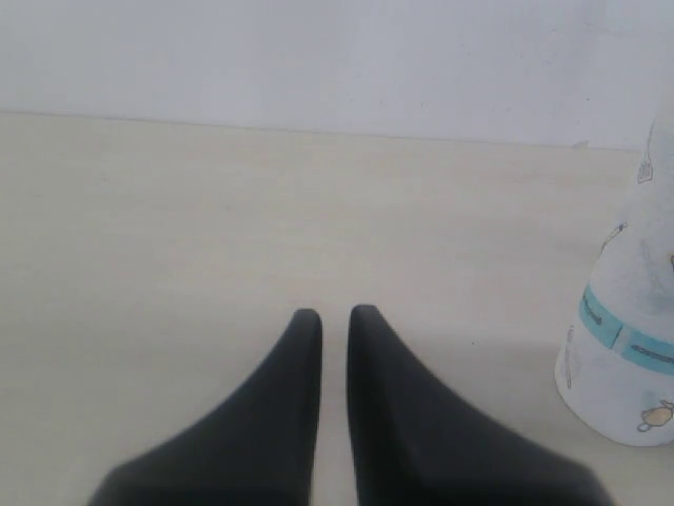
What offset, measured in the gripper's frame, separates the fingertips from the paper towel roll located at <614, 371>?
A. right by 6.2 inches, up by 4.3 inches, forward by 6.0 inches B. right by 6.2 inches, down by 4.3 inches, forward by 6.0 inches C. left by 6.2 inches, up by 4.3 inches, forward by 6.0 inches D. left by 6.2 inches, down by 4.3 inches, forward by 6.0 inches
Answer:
B. right by 6.2 inches, down by 4.3 inches, forward by 6.0 inches
